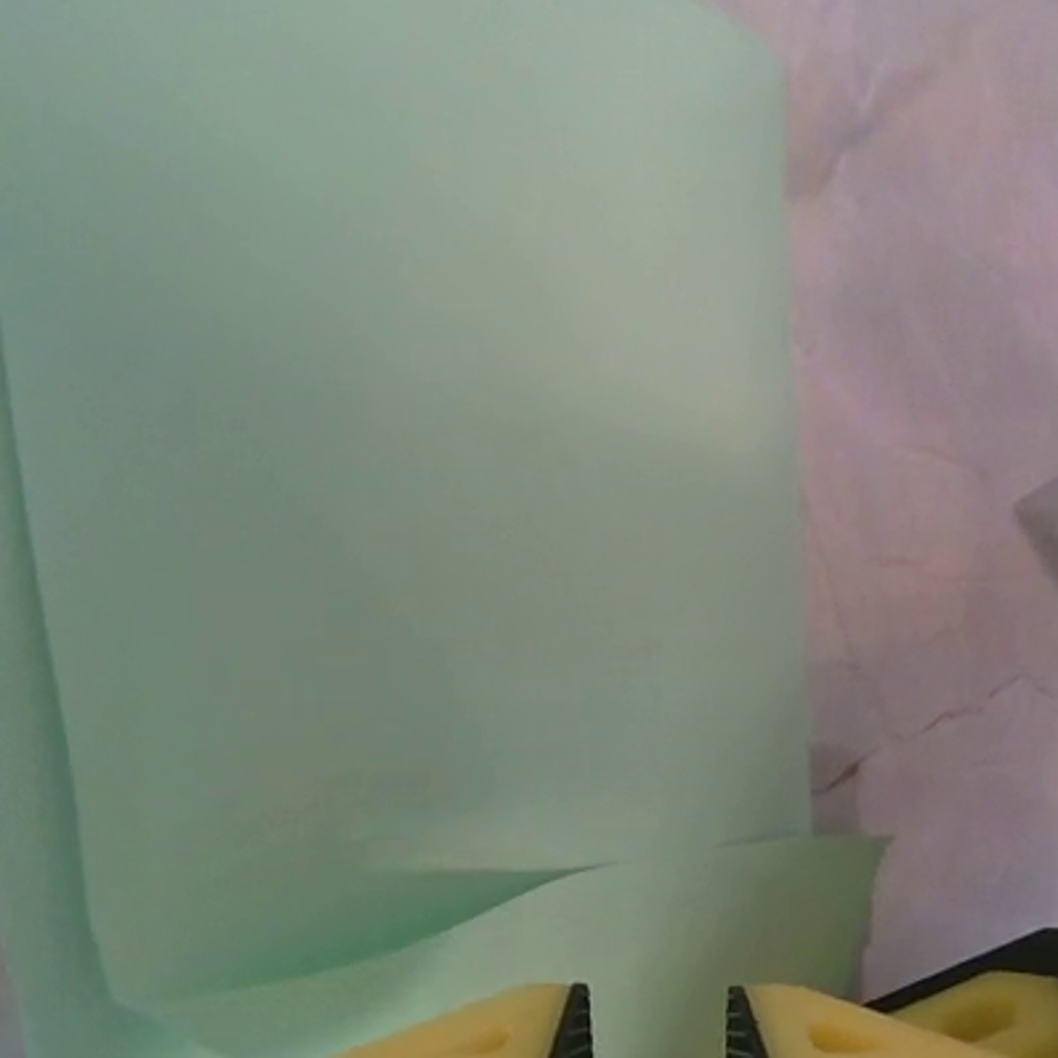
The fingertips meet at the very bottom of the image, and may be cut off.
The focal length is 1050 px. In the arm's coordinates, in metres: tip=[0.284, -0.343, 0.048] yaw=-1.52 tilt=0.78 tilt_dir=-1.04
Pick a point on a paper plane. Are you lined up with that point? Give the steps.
Paper plane: pixel (373, 453)
Going straight down, the gripper lands at: (473, 935)
Offset right in the image ≈ -0.010 m
Offset up in the image ≈ 0.052 m
Image right, in the arm's axes = (cos(yaw), sin(yaw)) = (cos(-1.52), sin(-1.52)) = (0.051, -0.999)
Image up, in the arm's axes = (-sin(yaw), cos(yaw)) = (0.999, 0.051)
Move = offset right * image right + offset up * image up = -0.010 * (0.051, -0.999) + 0.052 * (0.999, 0.051) = (0.051, 0.013) m
Goal = tip + move = (0.284, -0.343) + (0.051, 0.013) = (0.335, -0.330) m
Distance to move = sqrt(0.051^2 + 0.013^2) = 0.053 m
Lined up (within 0.02 m)? 0.053 >= 0.02, so no
